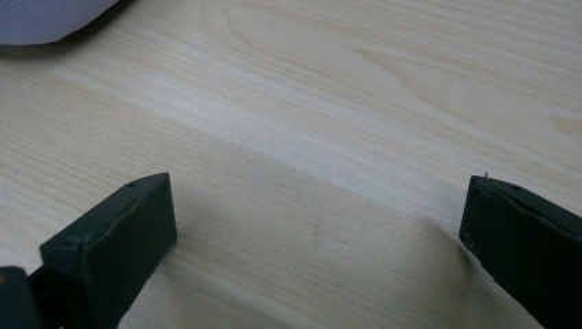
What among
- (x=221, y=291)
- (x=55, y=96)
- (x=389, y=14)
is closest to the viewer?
(x=221, y=291)

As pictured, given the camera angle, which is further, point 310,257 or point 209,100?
point 209,100

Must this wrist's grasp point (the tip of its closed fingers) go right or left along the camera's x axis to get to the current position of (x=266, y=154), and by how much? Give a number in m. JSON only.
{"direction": "left", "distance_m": 0.018}

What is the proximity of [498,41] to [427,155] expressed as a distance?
0.08 meters

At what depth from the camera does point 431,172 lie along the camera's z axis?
0.11m

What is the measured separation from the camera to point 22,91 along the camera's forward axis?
12.2cm

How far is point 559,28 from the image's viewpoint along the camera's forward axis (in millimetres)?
152

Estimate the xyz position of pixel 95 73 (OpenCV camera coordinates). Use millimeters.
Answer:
(-84, -40, 128)

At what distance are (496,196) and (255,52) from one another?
0.11m

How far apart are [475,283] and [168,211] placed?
9.6 centimetres

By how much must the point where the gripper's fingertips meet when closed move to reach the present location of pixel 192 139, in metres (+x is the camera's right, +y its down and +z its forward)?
(-0.046, -0.018, 0.002)

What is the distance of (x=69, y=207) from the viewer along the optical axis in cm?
10.0

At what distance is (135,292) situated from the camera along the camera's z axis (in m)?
0.07

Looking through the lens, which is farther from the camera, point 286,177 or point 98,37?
point 98,37

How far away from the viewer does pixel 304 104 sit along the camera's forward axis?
0.406 feet

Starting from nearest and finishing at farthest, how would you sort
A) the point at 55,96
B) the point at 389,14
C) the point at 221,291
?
1. the point at 221,291
2. the point at 55,96
3. the point at 389,14

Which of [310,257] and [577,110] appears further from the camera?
[577,110]

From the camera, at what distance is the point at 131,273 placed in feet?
0.21

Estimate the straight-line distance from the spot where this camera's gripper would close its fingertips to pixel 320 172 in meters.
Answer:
0.007

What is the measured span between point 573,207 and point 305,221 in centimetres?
9.7

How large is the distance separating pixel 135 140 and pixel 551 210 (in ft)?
0.42

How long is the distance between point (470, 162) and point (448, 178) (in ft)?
0.04

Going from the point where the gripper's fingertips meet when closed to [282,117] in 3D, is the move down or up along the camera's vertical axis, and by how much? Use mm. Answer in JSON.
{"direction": "up", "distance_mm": 28}

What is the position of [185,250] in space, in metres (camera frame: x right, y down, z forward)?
(-0.033, 0.027, 0.095)

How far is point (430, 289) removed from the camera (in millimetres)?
92

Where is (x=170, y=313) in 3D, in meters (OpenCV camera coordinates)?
(-0.035, 0.043, 0.086)

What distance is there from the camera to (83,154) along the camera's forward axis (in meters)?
0.11
